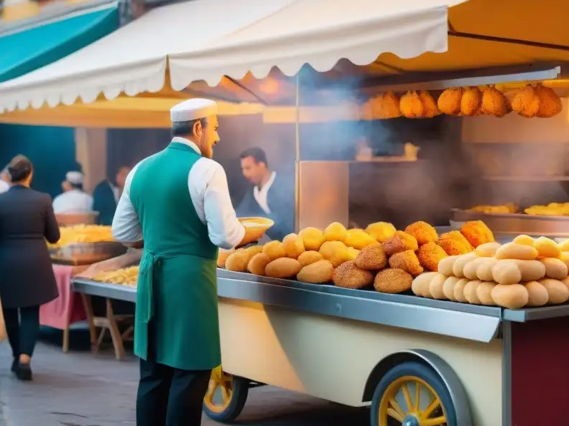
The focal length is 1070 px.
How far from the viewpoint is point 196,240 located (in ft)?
18.5

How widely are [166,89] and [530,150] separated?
3.99 meters

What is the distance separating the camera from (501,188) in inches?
456

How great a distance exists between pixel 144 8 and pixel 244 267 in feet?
24.9

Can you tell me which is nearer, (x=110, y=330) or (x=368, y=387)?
(x=368, y=387)

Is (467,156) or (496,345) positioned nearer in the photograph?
(496,345)

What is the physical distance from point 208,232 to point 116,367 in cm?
423

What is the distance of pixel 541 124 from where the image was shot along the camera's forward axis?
11509mm

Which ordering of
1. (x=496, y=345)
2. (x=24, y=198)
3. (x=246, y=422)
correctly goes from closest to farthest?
(x=496, y=345) → (x=246, y=422) → (x=24, y=198)

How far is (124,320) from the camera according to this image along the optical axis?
10400mm

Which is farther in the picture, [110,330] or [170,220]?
[110,330]

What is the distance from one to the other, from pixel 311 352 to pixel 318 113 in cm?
356

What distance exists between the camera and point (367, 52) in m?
5.90

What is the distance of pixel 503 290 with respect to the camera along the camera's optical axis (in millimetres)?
5158

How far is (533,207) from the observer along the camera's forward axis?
1033cm

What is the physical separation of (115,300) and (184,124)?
486 centimetres

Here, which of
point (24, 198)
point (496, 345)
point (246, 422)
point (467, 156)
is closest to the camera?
point (496, 345)

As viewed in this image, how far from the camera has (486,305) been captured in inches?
208

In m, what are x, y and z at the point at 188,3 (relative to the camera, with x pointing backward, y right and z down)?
(-12.69, -1.14, -2.49)

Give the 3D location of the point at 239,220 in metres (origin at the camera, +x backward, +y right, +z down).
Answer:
(-7.62, -0.32, 0.05)

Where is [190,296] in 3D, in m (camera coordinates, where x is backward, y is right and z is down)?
(-5.64, -0.50, 0.44)

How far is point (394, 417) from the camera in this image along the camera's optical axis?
5.86 meters

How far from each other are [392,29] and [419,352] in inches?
68.3
